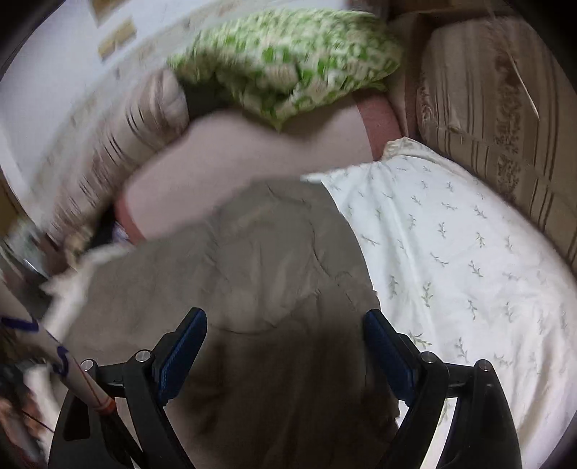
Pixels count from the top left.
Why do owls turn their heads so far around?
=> Their eyes are fixed in place in their sockets, so they have to turn their heads to look around.
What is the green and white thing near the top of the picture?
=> It's a bunched-up piece of fabric with a green and white leafy pattern.
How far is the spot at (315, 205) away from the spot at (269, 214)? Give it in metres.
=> From the spot at (315, 205) to the spot at (269, 214) it is 0.049 m.
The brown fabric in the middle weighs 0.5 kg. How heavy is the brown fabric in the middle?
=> 0.5 kg
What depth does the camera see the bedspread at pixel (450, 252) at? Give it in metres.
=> The distance between the lens and the bedspread at pixel (450, 252) is 0.223 m.
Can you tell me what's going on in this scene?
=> Dark gripper fingers are poised over a large piece of grey-brown fabric that lies across a white sheet with a small leafy print. Behind it are a pinkish cushioned surface, a green and white patterned cloth and some striped, patterned upholstery or cushions.
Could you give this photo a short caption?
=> Gripper reaching over brown fabric
